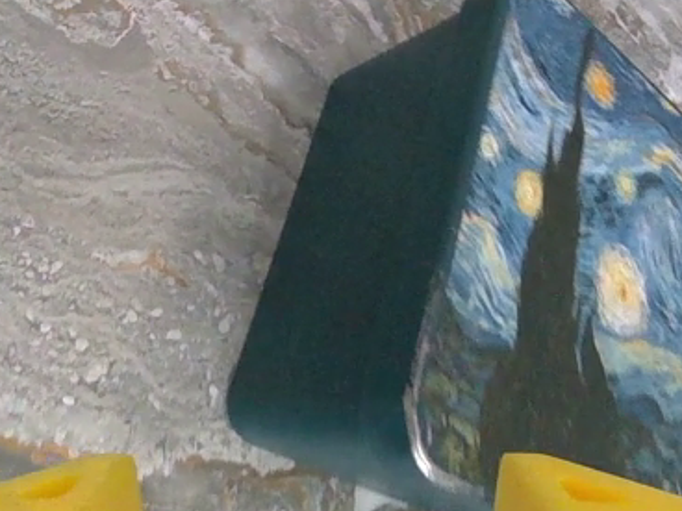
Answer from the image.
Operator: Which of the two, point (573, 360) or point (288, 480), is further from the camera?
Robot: Point (288, 480)
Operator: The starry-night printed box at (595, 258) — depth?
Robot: About 18.2 cm
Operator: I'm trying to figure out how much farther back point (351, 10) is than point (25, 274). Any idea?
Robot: About 7.8 cm
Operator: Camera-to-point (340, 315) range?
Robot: About 17.0 cm
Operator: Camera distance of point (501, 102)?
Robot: About 16.8 cm
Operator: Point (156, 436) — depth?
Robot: About 18.4 cm
